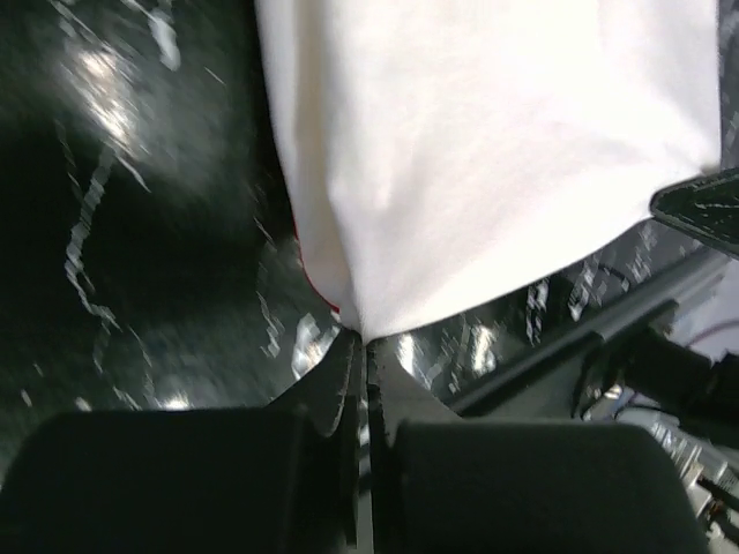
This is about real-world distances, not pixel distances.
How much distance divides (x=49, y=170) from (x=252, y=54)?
6.0 cm

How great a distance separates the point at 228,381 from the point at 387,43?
0.405 ft

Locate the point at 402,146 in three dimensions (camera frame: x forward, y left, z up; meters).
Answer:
(0.129, -0.009, 0.039)

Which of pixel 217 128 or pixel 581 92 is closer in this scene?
pixel 217 128

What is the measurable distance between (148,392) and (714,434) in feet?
1.453

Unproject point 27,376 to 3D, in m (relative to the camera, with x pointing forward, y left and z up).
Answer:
(0.120, 0.093, -0.026)

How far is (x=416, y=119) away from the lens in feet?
0.432

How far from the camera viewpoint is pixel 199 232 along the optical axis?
13.5 centimetres

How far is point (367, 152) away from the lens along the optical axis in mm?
122

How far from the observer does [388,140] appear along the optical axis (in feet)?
0.413

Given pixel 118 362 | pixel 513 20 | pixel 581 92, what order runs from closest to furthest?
pixel 118 362 < pixel 513 20 < pixel 581 92

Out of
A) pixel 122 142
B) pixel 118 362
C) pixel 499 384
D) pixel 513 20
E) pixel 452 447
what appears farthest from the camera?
pixel 499 384

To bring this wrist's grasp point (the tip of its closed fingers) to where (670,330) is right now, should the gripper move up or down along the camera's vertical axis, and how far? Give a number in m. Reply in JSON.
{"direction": "down", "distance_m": 0.038}

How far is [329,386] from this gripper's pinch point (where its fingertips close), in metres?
0.057

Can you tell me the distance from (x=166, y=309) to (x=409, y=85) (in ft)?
0.324

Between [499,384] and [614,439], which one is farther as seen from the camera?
[499,384]

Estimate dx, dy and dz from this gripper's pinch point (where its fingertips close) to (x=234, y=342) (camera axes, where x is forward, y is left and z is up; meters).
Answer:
(0.009, 0.046, -0.002)

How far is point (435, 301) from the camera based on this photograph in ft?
0.447

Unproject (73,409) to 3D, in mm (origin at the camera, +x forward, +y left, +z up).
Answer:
(131, 88, -38)

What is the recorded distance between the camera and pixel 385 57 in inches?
4.91

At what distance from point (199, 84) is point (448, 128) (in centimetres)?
7.3

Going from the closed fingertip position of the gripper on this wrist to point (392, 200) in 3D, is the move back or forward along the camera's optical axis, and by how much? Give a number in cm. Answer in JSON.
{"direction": "back", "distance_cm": 2.2}

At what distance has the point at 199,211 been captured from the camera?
0.435 feet

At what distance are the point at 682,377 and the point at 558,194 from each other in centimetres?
33.8

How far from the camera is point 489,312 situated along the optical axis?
26.2 centimetres

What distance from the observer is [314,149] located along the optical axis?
120 millimetres

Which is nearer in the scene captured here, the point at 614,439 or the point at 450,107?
the point at 614,439
